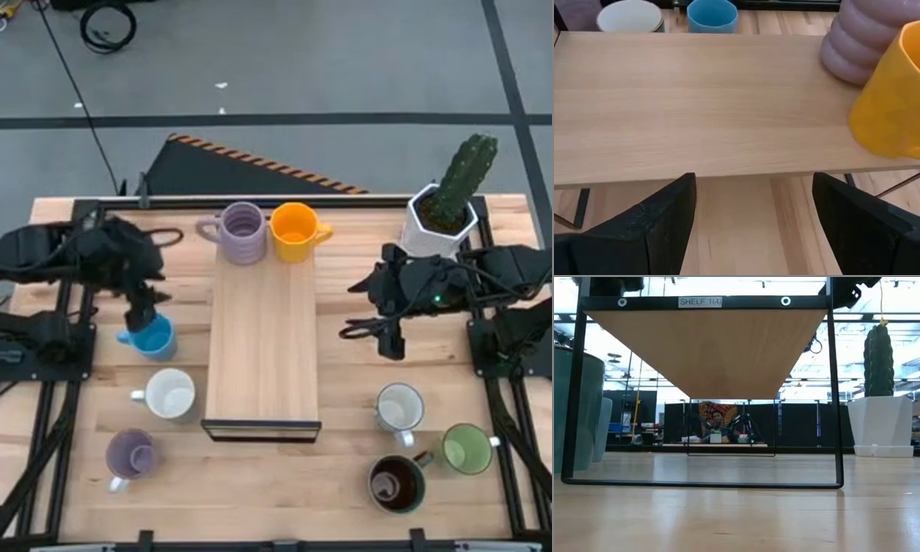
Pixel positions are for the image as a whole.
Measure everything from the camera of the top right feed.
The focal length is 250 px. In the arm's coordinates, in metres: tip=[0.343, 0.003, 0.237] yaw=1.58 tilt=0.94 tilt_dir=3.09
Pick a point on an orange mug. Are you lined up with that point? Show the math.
Orange mug: pixel (919, 99)
Where the gripper would land if it went straight down: (726, 260)
Error right in the picture ~ 0.127 m
Error up in the picture ~ 0.079 m
Picture right, in the arm's axes = (cos(yaw), sin(yaw)) = (cos(1.58), sin(1.58)) = (-0.009, 1.000)
Picture up, in the arm's axes = (-sin(yaw), cos(yaw)) = (-1.000, -0.009)
Move = error right * picture right + error up * picture up = 0.127 * (-0.009, 1.000) + 0.079 * (-1.000, -0.009) = (-0.080, 0.126) m
New position = tip + move = (0.343, 0.003) + (-0.080, 0.126) = (0.263, 0.129) m
Length of the move = sqrt((-0.080)**2 + 0.126**2) = 0.149 m
Lined up (within 0.02 m)? 0.149 >= 0.02, so no
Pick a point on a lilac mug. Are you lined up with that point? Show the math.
Lilac mug: pixel (867, 42)
Where the gripper would land if it went straight down: (726, 260)
Error right in the picture ~ 0.125 m
Error up in the picture ~ 0.170 m
Picture right, in the arm's axes = (cos(yaw), sin(yaw)) = (cos(1.58), sin(1.58)) = (-0.009, 1.000)
Picture up, in the arm's axes = (-sin(yaw), cos(yaw)) = (-1.000, -0.009)
Move = error right * picture right + error up * picture up = 0.125 * (-0.009, 1.000) + 0.170 * (-1.000, -0.009) = (-0.171, 0.123) m
New position = tip + move = (0.343, 0.003) + (-0.171, 0.123) = (0.172, 0.126) m
Length of the move = sqrt((-0.171)**2 + 0.123**2) = 0.211 m
Lined up (within 0.02 m)? 0.211 >= 0.02, so no
